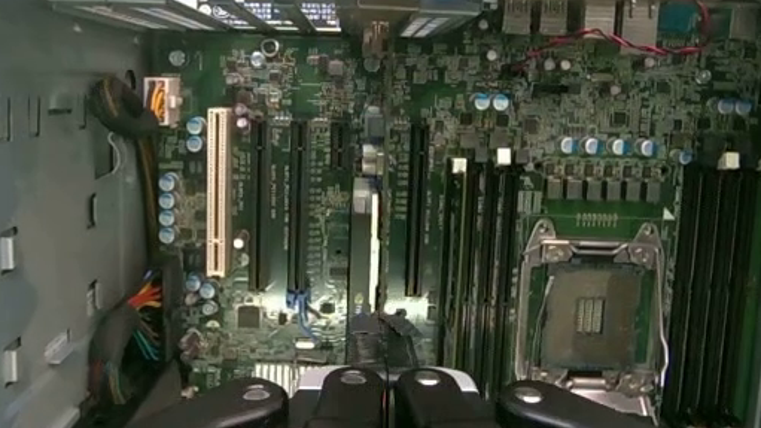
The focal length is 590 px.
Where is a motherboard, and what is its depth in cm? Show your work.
Pixel: (513, 185)
Edge pixels: (159, 186), (758, 216)
Size in the image = √((758 − 159)² + (216 − 186)²) = 600 px
Real size ≈ 31.2 cm
Depth = focal length × real size ÷ size in the image = 590 × 31.2 ÷ 600 = 30.7 cm
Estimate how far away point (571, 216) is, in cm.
30.8
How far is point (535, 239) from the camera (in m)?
0.309
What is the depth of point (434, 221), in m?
0.308
